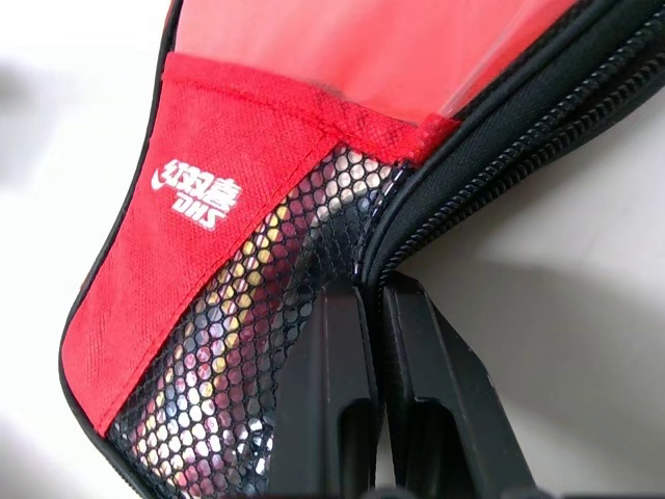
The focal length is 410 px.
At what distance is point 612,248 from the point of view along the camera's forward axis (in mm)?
90

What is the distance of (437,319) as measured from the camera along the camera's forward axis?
7.2cm

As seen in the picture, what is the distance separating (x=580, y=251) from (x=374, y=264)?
4.9cm

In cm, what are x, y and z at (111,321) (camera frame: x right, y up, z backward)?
(-7.1, -2.4, -13.4)

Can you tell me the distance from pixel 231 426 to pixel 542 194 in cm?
9.4

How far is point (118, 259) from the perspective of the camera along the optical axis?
14.0cm

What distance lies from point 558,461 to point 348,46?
0.111 m

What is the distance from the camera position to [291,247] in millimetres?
101

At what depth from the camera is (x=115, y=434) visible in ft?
0.405

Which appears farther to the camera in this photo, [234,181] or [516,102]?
[234,181]

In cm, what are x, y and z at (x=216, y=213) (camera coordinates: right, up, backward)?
(-3.0, 1.0, -11.3)

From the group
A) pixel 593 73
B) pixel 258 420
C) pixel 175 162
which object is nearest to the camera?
pixel 593 73

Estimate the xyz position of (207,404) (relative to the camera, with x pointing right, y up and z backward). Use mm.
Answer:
(-31, -40, -106)

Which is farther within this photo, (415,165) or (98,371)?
(98,371)

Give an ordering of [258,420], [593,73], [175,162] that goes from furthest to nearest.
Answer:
[175,162] > [258,420] > [593,73]

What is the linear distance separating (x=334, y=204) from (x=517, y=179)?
0.129 ft

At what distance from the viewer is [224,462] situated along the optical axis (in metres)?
0.101

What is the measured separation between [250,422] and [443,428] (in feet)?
0.173

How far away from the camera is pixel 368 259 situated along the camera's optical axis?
0.272 feet

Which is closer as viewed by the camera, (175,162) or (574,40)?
(574,40)

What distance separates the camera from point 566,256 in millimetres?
93

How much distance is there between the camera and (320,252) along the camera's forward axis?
9.5 cm

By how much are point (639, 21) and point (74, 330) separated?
0.176 metres
